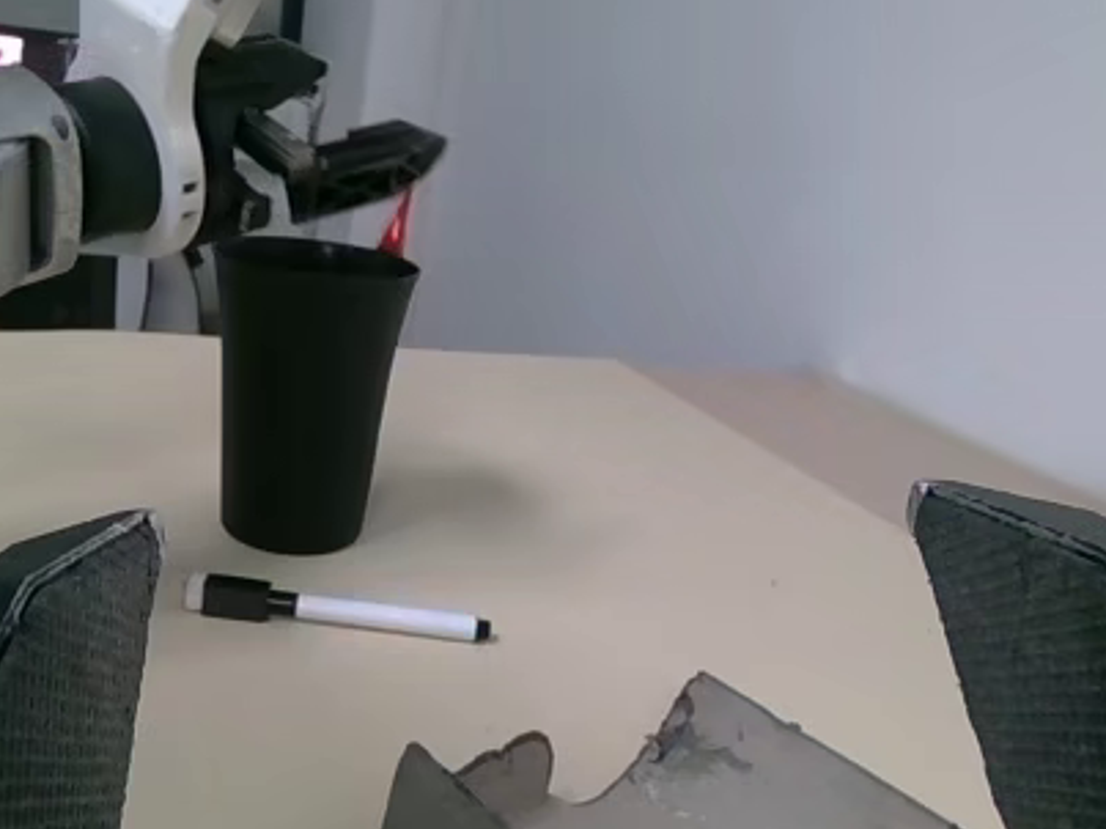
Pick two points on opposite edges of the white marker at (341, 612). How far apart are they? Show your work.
Actual span ≈ 11.0 cm
Opposite edges: (184, 590), (491, 634)
Apparent span = √((491 - 184)² + (634 - 590)²) = 310 px
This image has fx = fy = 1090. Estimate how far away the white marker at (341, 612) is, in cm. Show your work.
Distance from the camera = focal length × actual span / apparent span = 1090 × 11.0 / 310 = 38.7 cm
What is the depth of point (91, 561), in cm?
8.3
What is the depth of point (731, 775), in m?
0.309
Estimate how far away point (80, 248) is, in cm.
32.9
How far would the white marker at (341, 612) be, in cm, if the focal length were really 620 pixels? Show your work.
Distance from the camera = focal length × actual span / apparent span = 620 × 11.0 / 310 = 22.0 cm
